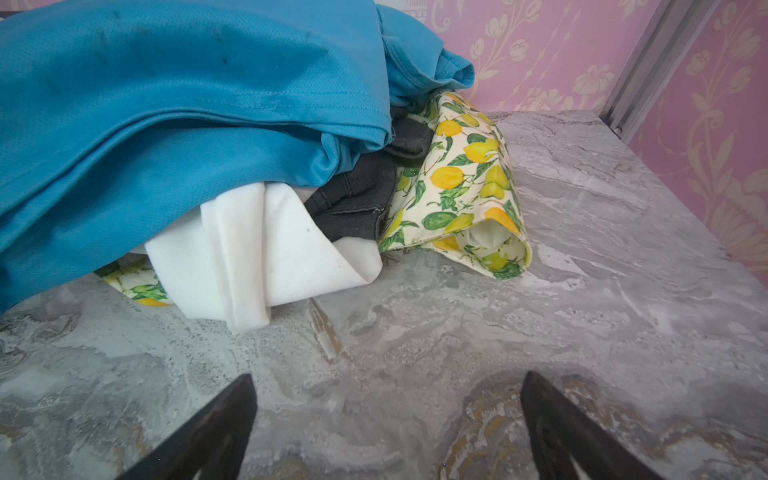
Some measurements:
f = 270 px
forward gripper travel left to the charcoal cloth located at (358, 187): 16.0 cm.
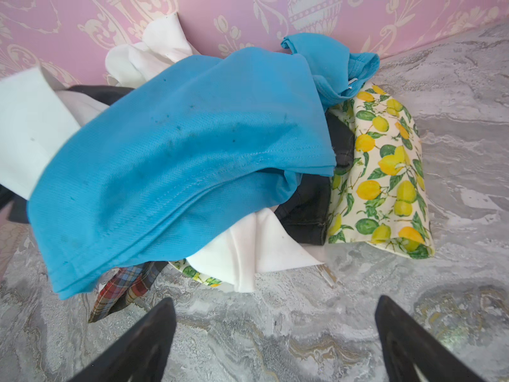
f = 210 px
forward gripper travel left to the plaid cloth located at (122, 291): 16.3 cm.
